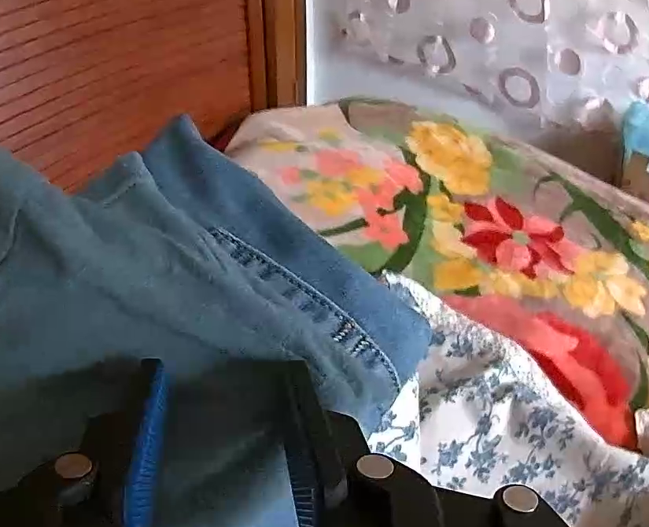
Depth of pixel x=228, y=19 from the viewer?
88.2cm.

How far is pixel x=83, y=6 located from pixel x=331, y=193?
49.4cm.

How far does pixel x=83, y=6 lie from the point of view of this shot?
61.5cm.

